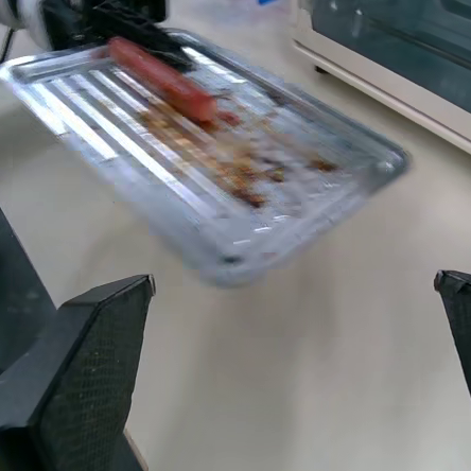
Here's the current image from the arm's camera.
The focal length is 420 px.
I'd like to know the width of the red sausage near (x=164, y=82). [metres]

0.017 m

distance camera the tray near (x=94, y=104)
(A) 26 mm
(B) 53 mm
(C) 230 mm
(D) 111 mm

(C) 230 mm

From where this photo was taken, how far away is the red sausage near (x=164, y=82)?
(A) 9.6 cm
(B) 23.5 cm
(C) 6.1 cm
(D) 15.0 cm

(B) 23.5 cm

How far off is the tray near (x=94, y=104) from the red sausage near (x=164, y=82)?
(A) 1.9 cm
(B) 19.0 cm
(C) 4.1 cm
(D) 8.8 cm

(C) 4.1 cm

